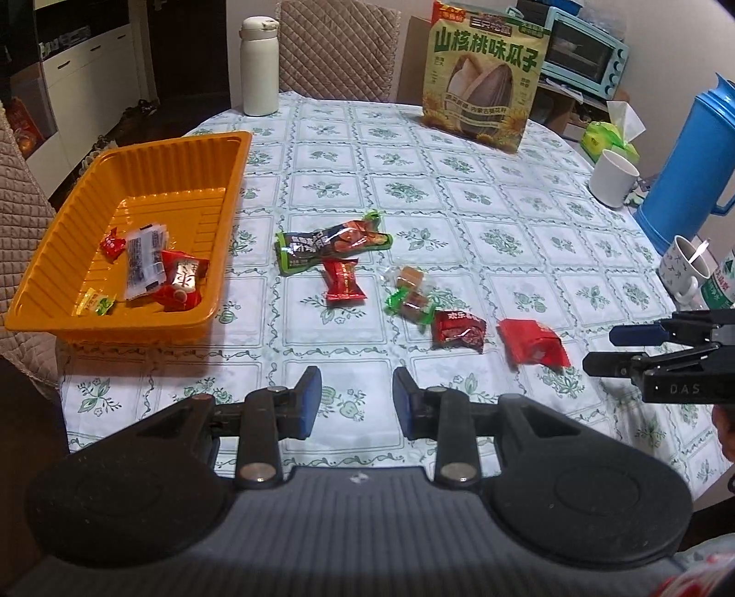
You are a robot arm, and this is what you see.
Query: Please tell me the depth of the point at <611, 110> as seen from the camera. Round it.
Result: 56 centimeters
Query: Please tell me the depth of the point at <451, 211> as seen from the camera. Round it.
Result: 40 centimeters
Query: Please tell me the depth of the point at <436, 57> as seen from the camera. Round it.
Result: 46 centimeters
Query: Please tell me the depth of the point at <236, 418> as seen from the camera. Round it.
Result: 9 centimeters
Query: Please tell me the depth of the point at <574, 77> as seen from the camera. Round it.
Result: 96 centimeters
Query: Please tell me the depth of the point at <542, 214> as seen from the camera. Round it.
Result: 43 centimeters
